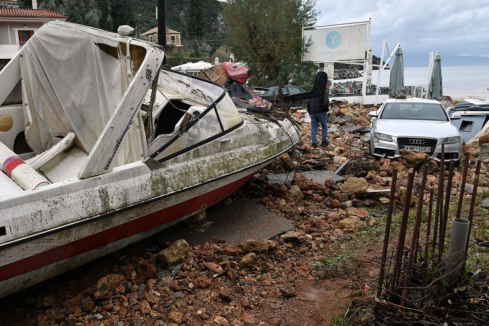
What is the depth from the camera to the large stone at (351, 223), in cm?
478.1
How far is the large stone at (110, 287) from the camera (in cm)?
340.0
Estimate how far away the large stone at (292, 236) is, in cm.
442.2
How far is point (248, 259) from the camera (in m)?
3.834
